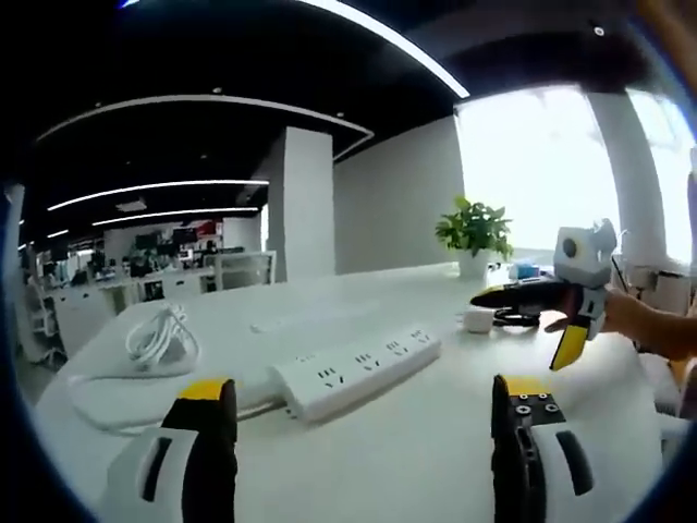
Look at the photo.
camera range to the point at column 370, row 82	1.9 metres.
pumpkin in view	No.
point-to-point distance the point at column 240, row 393–the white desk at pixel column 413, row 458	0.2 metres.
camera proximity the point at column 200, row 387 vs the point at column 404, row 158	The point at column 200, row 387.
